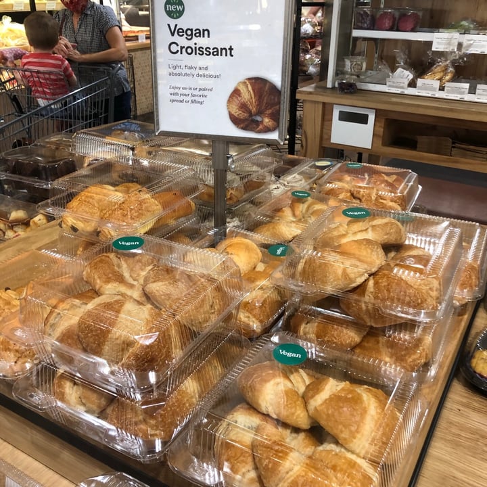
Question: Grasp planning: width of the bread roll at (x=353, y=415) (m)? Tell me briefly.
Answer: 0.066 meters or so.

Question: Camera distance of the plastic clamshell container at (x=130, y=414) (m)? Tell me briefly.
Answer: Close to 0.827 meters.

Question: how long the plastic clamshell container at (x=130, y=414) in real life
In m, please. Tell me briefly.
Answer: About 0.255 meters, I think.

